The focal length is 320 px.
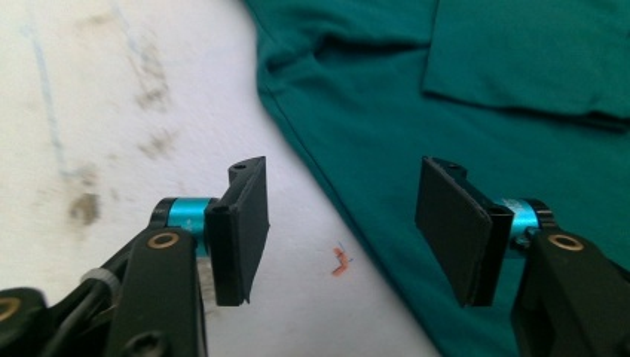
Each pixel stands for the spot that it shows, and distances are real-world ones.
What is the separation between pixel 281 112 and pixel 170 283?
120mm

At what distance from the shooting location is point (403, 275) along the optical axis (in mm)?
123

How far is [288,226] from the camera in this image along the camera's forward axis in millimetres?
136

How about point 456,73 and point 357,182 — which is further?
point 456,73

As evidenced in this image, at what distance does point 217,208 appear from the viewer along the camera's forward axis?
0.245ft

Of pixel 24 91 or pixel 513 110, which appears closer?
pixel 513 110

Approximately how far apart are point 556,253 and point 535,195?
0.272ft

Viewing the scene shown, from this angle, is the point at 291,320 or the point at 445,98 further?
the point at 445,98

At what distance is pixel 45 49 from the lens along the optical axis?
0.674 ft

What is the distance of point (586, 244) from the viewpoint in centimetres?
6.8

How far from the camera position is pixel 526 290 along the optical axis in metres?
0.071

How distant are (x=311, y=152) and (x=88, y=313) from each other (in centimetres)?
10.8

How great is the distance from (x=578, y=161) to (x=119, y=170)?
212 mm

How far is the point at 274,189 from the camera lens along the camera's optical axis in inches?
5.74

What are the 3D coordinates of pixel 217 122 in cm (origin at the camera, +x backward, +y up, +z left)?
(-16.8, 2.9, 5.1)

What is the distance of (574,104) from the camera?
0.528 ft

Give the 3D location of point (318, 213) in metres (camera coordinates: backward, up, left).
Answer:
(-0.139, -0.015, -0.002)

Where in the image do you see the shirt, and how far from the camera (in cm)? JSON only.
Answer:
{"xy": [483, 95], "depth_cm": 16.6}
